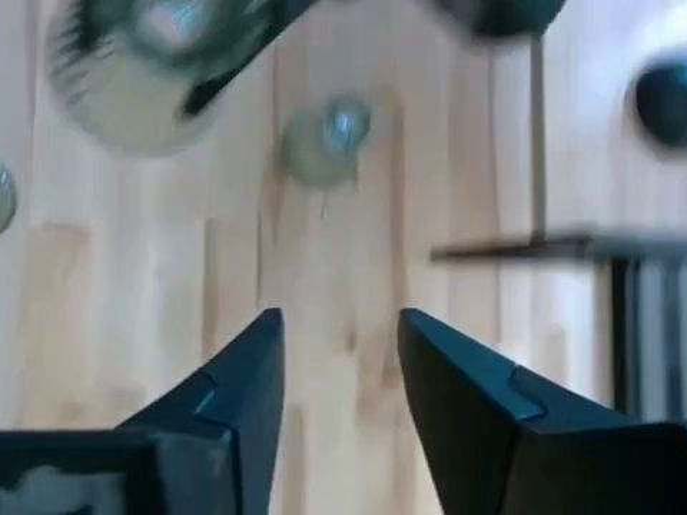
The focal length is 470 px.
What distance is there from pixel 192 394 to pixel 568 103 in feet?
1.03

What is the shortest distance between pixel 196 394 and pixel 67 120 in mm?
359

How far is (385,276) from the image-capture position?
1.368 ft

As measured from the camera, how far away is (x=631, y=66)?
32.4 cm

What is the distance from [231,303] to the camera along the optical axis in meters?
0.37

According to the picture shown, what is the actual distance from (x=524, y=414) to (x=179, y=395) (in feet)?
0.15

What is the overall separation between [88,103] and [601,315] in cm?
51.0

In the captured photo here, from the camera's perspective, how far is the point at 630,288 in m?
0.48

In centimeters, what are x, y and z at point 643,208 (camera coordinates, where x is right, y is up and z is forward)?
(19.7, 3.3, 32.1)

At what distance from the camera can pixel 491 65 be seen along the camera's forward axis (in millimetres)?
463

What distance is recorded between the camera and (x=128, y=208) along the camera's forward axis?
35.2 cm

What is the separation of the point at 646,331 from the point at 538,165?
0.28m

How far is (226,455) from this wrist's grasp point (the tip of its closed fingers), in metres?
0.06

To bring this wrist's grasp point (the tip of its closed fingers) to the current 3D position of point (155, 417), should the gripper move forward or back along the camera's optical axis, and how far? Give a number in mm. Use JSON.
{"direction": "back", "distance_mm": 51}

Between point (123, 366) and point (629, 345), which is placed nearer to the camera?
point (123, 366)

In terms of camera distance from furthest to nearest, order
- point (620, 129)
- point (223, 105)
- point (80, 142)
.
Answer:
point (223, 105)
point (80, 142)
point (620, 129)

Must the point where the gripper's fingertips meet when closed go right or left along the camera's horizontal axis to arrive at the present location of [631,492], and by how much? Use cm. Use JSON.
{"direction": "right", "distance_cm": 2.5}

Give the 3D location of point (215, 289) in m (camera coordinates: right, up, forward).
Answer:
(-0.104, -0.026, 0.370)

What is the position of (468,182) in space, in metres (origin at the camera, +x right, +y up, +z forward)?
(0.117, 0.071, 0.448)

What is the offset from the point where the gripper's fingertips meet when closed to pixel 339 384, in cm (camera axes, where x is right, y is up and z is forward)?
(-0.6, -9.0, 28.9)

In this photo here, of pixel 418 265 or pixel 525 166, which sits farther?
pixel 525 166

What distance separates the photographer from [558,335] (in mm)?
469

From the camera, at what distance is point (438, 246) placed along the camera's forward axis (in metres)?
0.43

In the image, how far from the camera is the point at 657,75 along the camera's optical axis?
0.33 m

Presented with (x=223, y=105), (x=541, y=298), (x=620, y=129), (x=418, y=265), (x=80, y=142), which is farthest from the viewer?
(x=541, y=298)

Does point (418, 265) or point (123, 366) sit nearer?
point (123, 366)

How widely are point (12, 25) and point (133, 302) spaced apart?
0.23 metres
